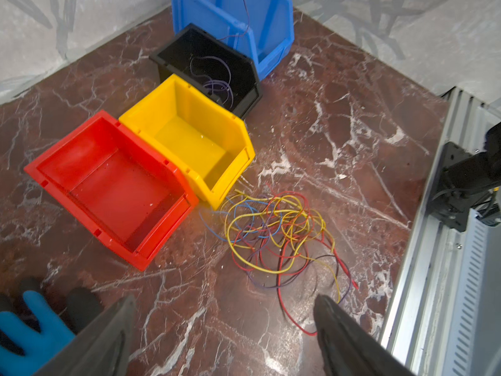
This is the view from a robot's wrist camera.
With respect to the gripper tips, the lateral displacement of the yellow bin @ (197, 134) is 4.8 cm to the left.
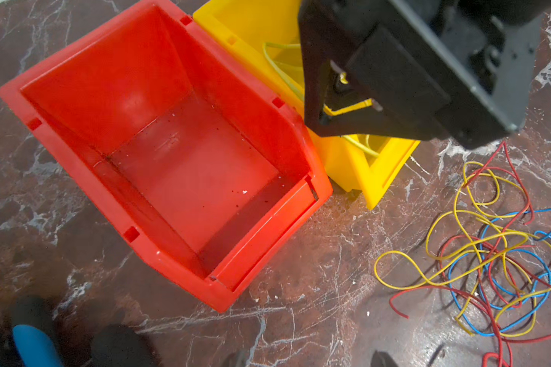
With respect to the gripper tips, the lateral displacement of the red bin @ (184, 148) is 11.2 cm to the left.
